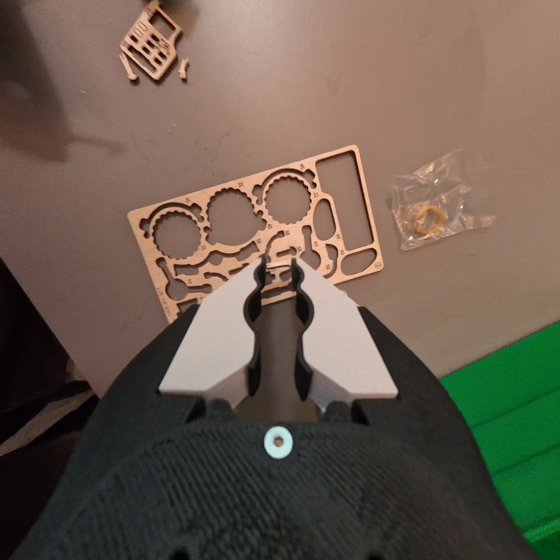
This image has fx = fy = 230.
Question: Report the point-to-point distance between the spot at (278, 125) and the spot at (541, 506). Use inches.
Answer: 9.3 in.

Question: Is the spot at (33, 549) less than 0.76 in away from where the picture was taken? (yes/no)
Answer: No.

Question: How far off is the spot at (374, 276) from the spot at (2, 224) (inches)?
Answer: 10.5 in.

Question: depth of the spot at (2, 224)
Use inches.
Answer: 6.4 in.

Question: How far is the spot at (425, 516) away from the spot at (33, 549) (inches)?
Answer: 2.6 in.

Question: What's the distance from my viewpoint to the spot at (425, 516) (inches)?
Answer: 1.6 in.

Question: Is it the spot at (462, 496) or the spot at (374, 276) that's farther from the camera?
Answer: The spot at (374, 276).

